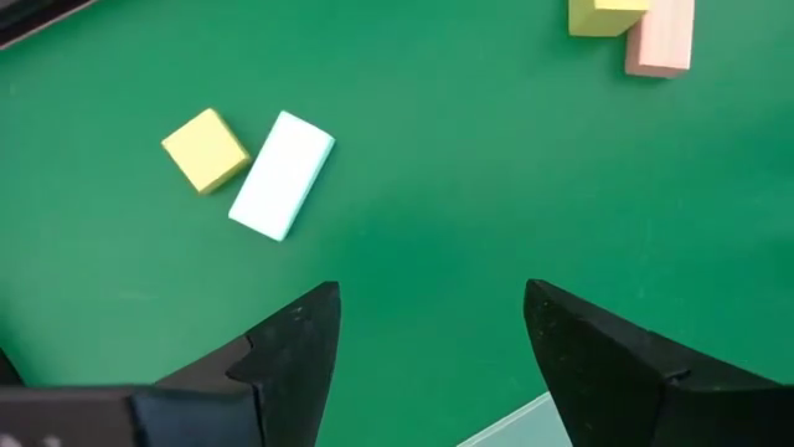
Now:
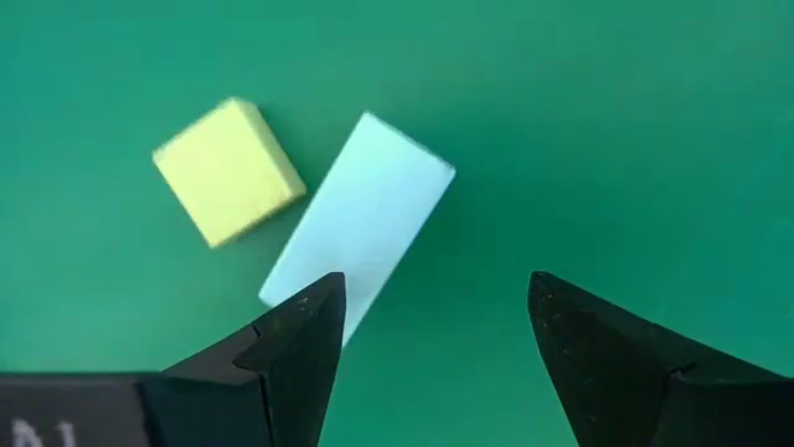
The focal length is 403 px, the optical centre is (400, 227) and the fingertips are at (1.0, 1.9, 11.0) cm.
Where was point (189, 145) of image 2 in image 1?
[184, 134]
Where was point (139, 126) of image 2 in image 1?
[149, 129]
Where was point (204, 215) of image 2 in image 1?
[194, 171]
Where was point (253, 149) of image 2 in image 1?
[221, 135]
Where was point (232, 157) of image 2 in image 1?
[210, 138]
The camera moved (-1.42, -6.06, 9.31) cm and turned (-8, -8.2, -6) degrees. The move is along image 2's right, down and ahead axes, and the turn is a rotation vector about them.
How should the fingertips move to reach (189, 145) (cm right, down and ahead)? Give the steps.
In image 1: (184, 134)
Lens distortion: small
Corrected for the turn = (184, 134) rotated by (8, 8.2, 6) degrees = (259, 61)
Shift in y = 61 - 145 = -84 px
Pixels from centre = 61 - 227 = -166 px
Depth = (focal length * move down - pixels from centre * move ahead) / shift = (403 * (-6.06) - (-166) * 9.31) / (-84) = (-2442.18 - (-1545.46)) / (-84) = -896.72 / (-84) = 10.7 cm
Right of the camera = (x - centre x) * depth / focal length = (189 - 400) * 10.7 / 403 = -5.6 cm
Down from the camera = (y - centre y) * depth / focal length = (145 - 227) * 10.7 / 403 = -2.2 cm
From the fingertips = (right, down, depth) - fingertips = (-5.6, -2.2, 10.7) - (1.0, 1.9, 11.0) = (-6.6, -4.1, -0.3) cm
Between the fingers? no
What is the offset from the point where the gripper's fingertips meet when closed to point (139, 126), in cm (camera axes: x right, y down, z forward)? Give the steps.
In image 1: (149, 129)
Lens distortion: small
Corrected for the turn = (149, 129) rotated by (8, 8.2, 6) degrees = (227, 54)
Shift in x = 227 - 139 = 88 px
Pixels from centre = 227 - 400 = -173 px
Depth = (focal length * move right - pixels from centre * move ahead) / shift = (403 * (-1.42) - (-173) * 9.31) / 88 = (-572.26 - (-1610.63)) / 88 = 1038.37 / 88 = 11.8 cm
Right of the camera = (x - centre x) * depth / focal length = (139 - 400) * 11.8 / 403 = -7.6 cm
Down from the camera = (y - centre y) * depth / focal length = (126 - 227) * 11.8 / 403 = -3.0 cm
From the fingertips = (right, down, depth) - fingertips = (-7.6, -3.0, 11.8) - (1.0, 1.9, 11.0) = (-8.6, -4.9, 0.8) cm
Between the fingers? no
